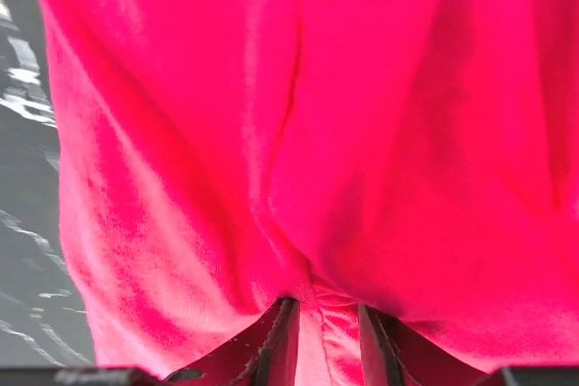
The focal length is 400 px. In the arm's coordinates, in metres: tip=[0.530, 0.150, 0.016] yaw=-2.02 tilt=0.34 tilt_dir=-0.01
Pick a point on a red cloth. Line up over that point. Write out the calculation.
Red cloth: pixel (435, 159)
Going straight down, the gripper lands at: (326, 297)
Error right in the picture ≈ 0.033 m
Error up in the picture ≈ 0.057 m
Picture right, in the arm's axes = (cos(yaw), sin(yaw)) = (cos(-2.02), sin(-2.02)) = (-0.434, -0.901)
Picture up, in the arm's axes = (-sin(yaw), cos(yaw)) = (0.901, -0.434)
Move = error right * picture right + error up * picture up = 0.033 * (-0.434, -0.901) + 0.057 * (0.901, -0.434) = (0.037, -0.054) m
New position = tip + move = (0.530, 0.150) + (0.037, -0.054) = (0.567, 0.096) m
Length of the move = sqrt(0.037^2 + (-0.054)^2) = 0.065 m
Lined up already (within 0.02 m)? 0.065 >= 0.02, so no
